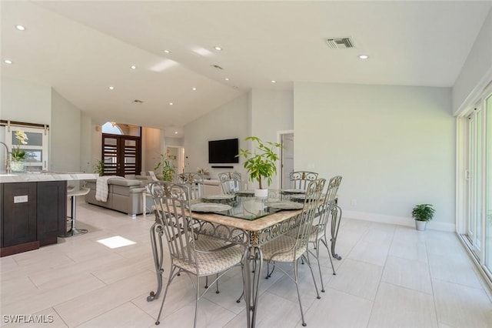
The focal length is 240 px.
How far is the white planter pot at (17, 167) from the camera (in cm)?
371.7
